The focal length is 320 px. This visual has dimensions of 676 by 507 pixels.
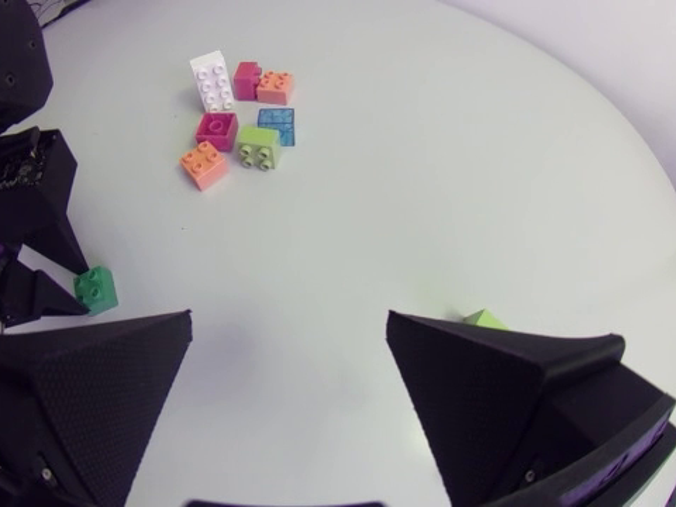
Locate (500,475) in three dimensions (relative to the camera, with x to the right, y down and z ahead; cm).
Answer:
(3.9, 5.1, 5.3)

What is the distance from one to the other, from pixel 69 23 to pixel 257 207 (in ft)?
2.565

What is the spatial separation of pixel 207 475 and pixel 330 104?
346mm

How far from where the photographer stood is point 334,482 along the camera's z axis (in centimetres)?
18.2

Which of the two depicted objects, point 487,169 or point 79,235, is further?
point 487,169

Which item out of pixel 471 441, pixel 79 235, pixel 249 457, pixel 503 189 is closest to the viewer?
pixel 471 441

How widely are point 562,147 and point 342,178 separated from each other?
0.990 ft

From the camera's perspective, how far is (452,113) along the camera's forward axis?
0.316 m

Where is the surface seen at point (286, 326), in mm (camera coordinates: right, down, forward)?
(-35, 51, 221)

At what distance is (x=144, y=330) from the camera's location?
0.075 m

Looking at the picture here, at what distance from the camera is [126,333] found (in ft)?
0.219

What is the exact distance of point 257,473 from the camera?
0.587 ft

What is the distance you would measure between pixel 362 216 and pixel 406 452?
0.186m

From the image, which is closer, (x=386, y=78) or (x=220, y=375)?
(x=220, y=375)

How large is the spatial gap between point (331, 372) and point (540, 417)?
0.178 metres

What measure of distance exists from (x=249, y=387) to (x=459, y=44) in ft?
1.659

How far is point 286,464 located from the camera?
0.184m

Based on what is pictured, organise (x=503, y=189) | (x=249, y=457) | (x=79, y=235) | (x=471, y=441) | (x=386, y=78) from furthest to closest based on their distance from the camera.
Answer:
(x=386, y=78) > (x=503, y=189) > (x=79, y=235) > (x=249, y=457) > (x=471, y=441)

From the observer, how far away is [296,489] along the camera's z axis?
0.177 meters

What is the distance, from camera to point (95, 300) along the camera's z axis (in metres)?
0.192

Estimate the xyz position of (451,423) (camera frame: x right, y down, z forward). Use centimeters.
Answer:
(3.3, 4.7, 7.7)

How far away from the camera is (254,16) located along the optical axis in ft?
1.230

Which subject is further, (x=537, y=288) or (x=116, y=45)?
(x=116, y=45)
